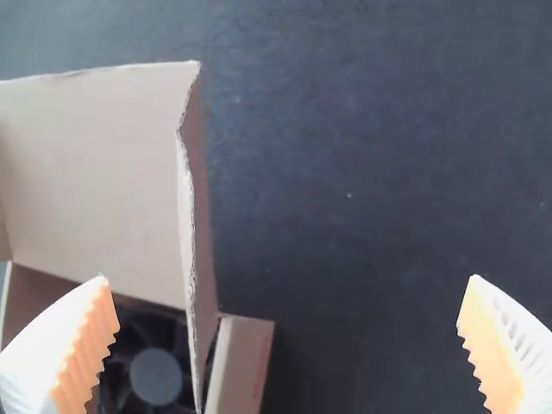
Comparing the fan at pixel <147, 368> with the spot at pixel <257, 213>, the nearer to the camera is the fan at pixel <147, 368>.
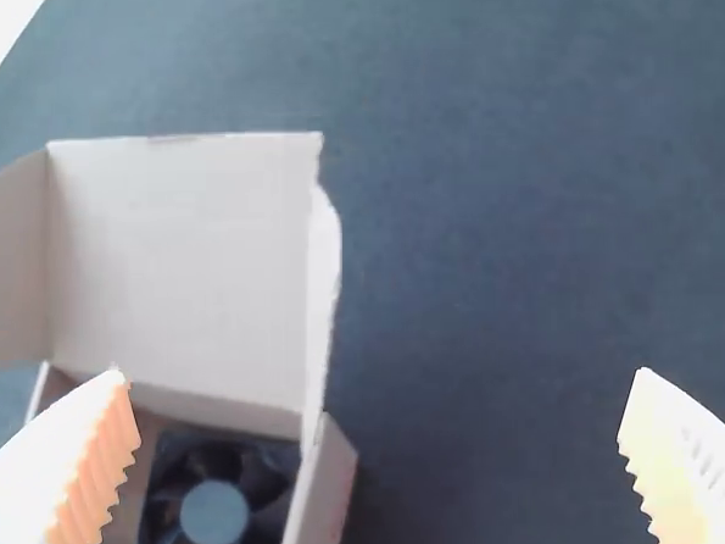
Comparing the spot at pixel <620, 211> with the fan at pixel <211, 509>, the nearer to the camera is the fan at pixel <211, 509>.
